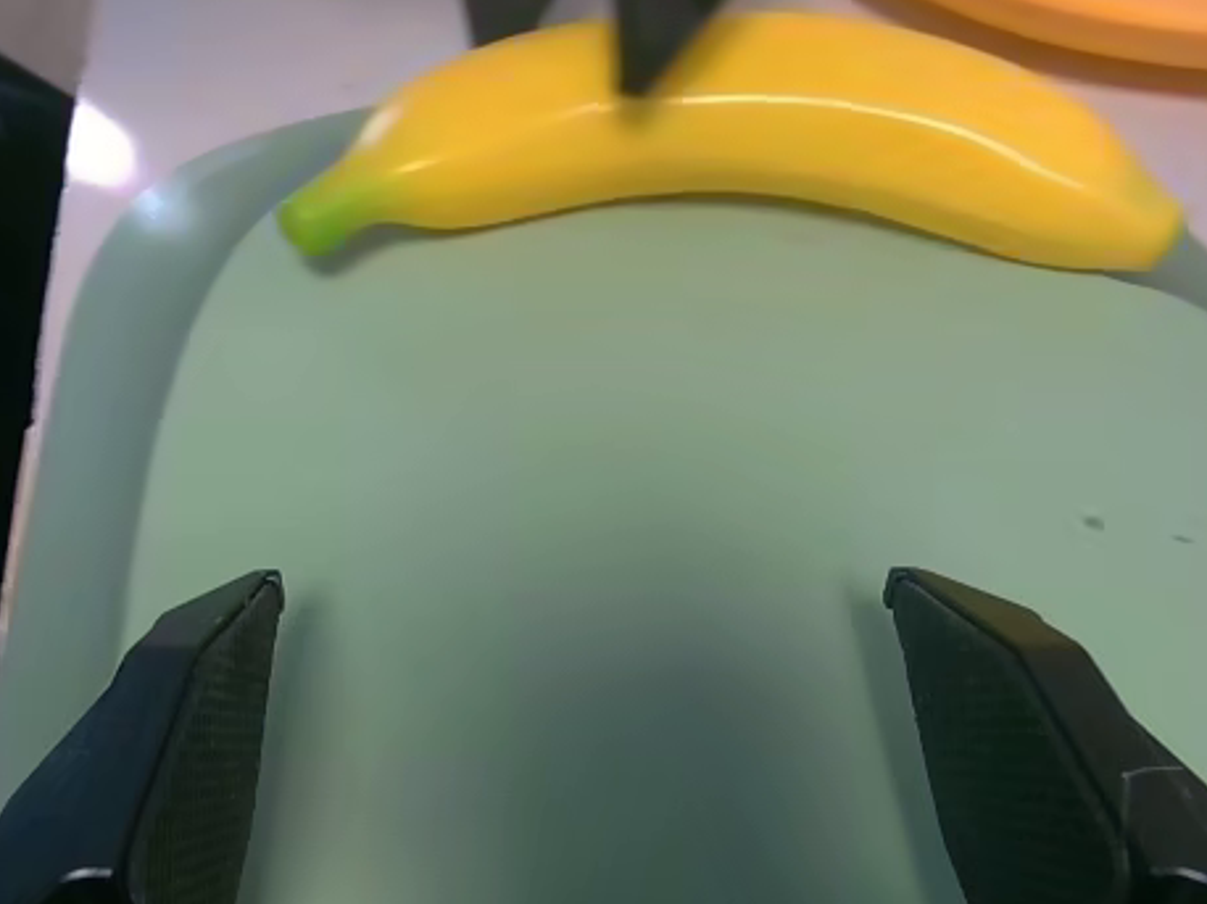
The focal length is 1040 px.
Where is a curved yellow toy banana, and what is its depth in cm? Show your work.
Location: (902, 125)
Opposite edges: (361, 130), (1122, 144)
Size in pixels = √((1122 − 361)² + (144 − 130)²) = 761 px
Physical size ≈ 14.4 cm
Depth = focal length × physical size / size in pixels = 1040 × 14.4 / 761 = 19.7 cm
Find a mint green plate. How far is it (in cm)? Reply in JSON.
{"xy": [586, 478], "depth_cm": 16.7}
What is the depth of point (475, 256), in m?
0.21
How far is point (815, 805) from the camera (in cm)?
12.3
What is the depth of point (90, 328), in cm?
19.5
